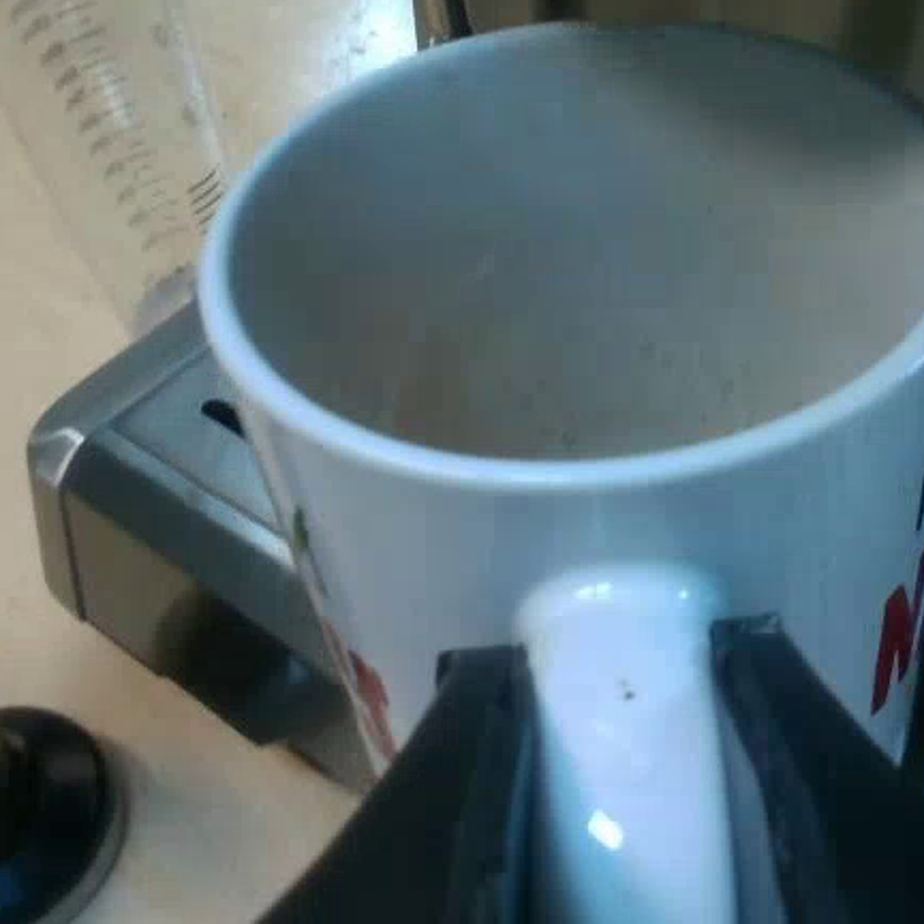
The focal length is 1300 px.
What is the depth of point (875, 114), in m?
0.154
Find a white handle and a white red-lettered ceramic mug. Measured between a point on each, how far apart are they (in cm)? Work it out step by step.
White handle: at (632, 807), depth ≈ 9.5 cm
White red-lettered ceramic mug: at (589, 319), depth ≈ 18.3 cm
Gap across the image ≈ 4.4 cm
Depth gap = 18.3 − 9.5 = 8.8 cm
Straight-line distance = √(gap across the image² + depth gap²) = √(4.4² + 8.8²) = 9.8 cm
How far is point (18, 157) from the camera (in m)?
0.434
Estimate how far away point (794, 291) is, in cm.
17.2
